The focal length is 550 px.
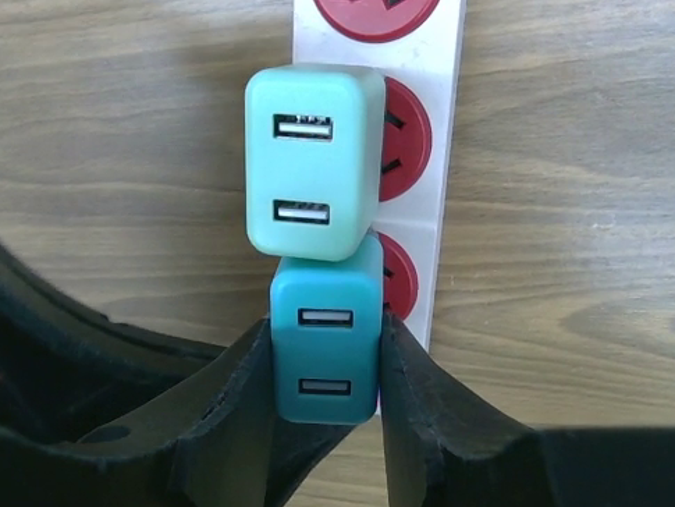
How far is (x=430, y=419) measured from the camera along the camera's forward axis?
0.080m

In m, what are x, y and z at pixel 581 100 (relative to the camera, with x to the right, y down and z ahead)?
(0.075, -0.047, 0.167)

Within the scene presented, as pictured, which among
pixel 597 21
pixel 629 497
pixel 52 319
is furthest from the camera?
pixel 597 21

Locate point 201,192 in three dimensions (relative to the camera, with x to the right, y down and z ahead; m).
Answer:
(-0.051, -0.023, 0.208)

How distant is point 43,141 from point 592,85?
0.200 metres

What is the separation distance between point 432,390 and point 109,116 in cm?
17.0

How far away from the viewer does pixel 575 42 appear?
0.532 ft

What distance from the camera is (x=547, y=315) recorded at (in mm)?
190

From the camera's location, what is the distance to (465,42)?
170mm

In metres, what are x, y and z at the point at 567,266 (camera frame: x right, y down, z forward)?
(0.077, 0.005, 0.183)

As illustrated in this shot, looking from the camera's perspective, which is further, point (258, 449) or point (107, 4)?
point (107, 4)

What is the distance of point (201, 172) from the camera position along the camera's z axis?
20.5cm

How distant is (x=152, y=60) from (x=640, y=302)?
0.188 metres

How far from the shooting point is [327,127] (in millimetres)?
115

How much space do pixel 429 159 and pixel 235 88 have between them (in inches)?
2.93

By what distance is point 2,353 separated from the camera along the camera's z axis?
104mm

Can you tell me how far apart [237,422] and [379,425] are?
0.134 metres

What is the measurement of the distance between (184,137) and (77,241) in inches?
2.72

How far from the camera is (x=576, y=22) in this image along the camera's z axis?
161 millimetres

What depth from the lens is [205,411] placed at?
3.43 inches

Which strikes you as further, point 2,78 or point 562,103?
point 2,78

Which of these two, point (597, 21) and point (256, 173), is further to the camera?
point (597, 21)

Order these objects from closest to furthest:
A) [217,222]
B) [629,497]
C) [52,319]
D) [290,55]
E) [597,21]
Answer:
[629,497]
[52,319]
[597,21]
[290,55]
[217,222]
